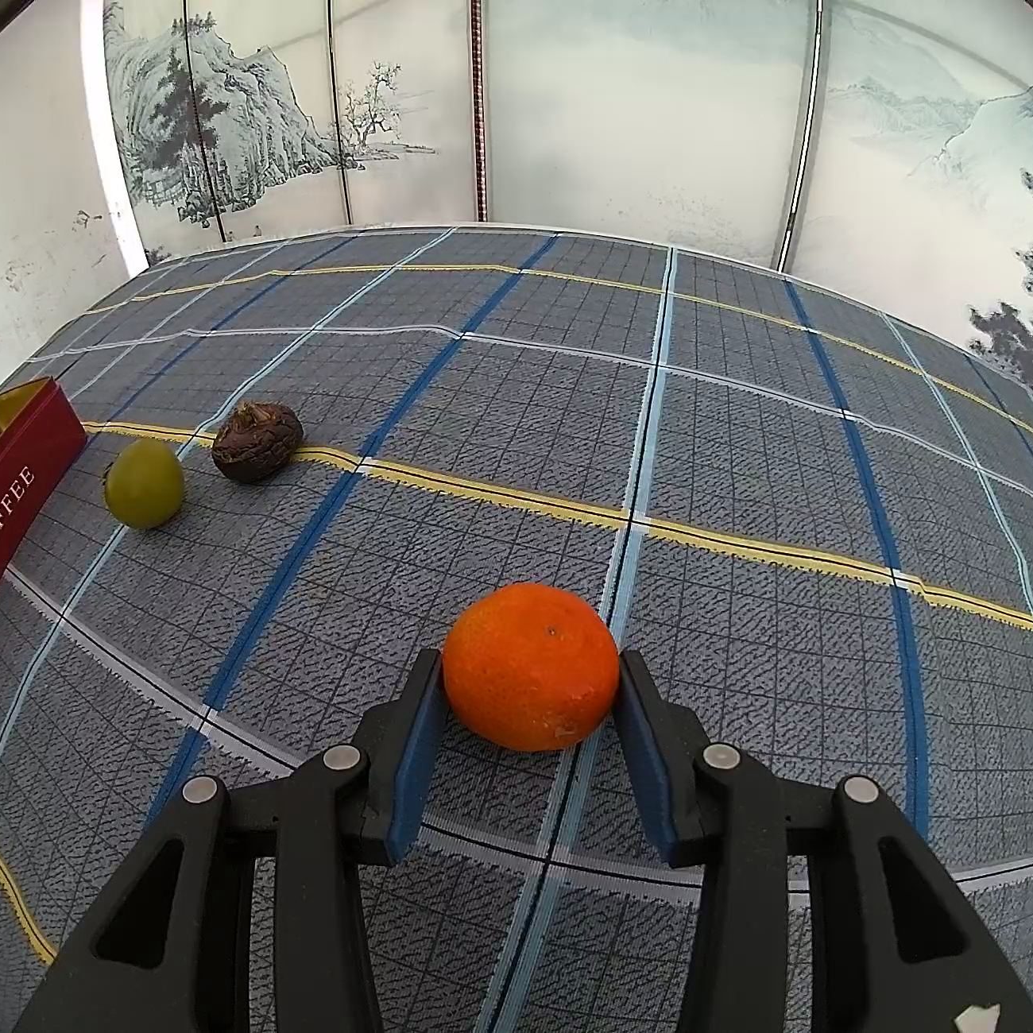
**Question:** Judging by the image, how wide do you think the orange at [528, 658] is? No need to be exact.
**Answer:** 38 millimeters

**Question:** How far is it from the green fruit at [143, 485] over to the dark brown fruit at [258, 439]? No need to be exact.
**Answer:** 52 millimeters

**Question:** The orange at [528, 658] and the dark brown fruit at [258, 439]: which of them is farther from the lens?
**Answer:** the dark brown fruit

